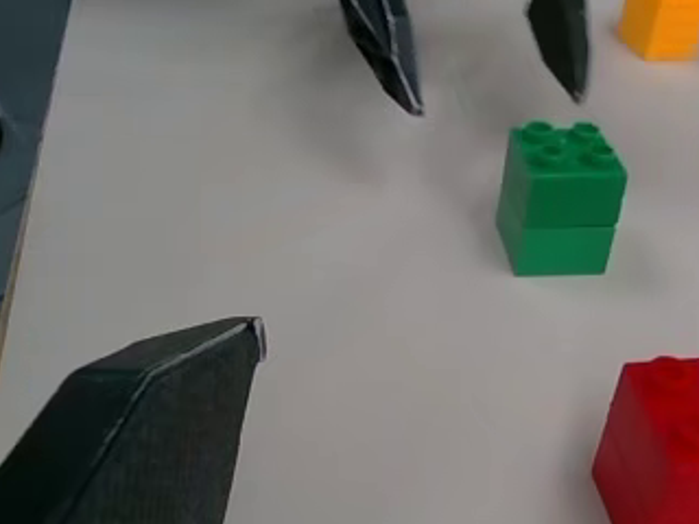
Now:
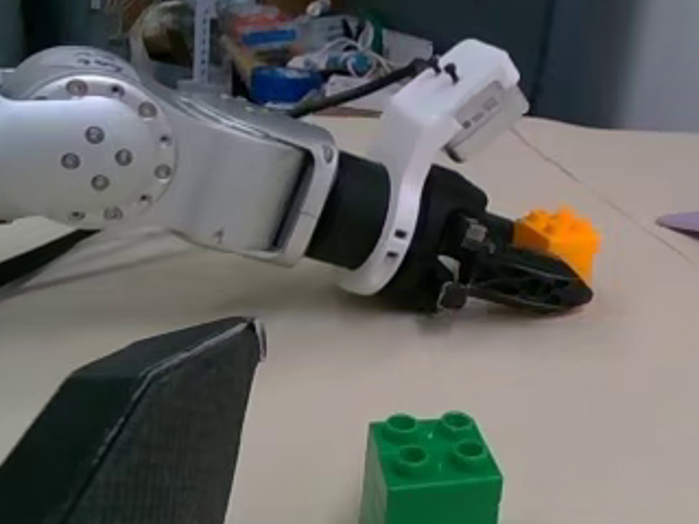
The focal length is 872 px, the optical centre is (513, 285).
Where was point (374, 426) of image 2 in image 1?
[515, 132]
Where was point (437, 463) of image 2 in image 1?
[571, 160]
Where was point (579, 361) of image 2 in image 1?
[686, 105]
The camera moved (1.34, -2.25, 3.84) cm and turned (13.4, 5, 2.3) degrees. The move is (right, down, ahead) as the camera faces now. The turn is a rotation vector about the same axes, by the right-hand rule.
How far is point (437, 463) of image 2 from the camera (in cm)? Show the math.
Same point in image 1: (571, 160)
Lens distortion: small
With the camera's turn undone = (571, 160) rotated by (-13.4, -5, -2.3) degrees = (493, 364)
Disparity in y = 364 - 463 = -99 px
Pixels from centre = 364 - 285 = 79 px
Depth = (focal length · move down - pixels from centre · move ahead) / disparity = (872 · (-2.25) - 79 · 3.84) / (-99) = (-1962 - 303.36) / (-99) = -2265.36 / (-99) = 22.9 cm
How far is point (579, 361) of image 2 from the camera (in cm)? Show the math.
Same point in image 1: (686, 105)
Lens distortion: small
With the camera's turn undone = (686, 105) rotated by (-13.4, -5, -2.3) degrees = (602, 307)
Disparity in y = 307 - 361 = -54 px
Pixels from centre = 307 - 285 = 22 px
Depth = (focal length · move down - pixels from centre · move ahead) / disparity = (872 · (-2.25) - 22 · 3.84) / (-54) = (-1962 - 84.48) / (-54) = -2046.48 / (-54) = 37.9 cm
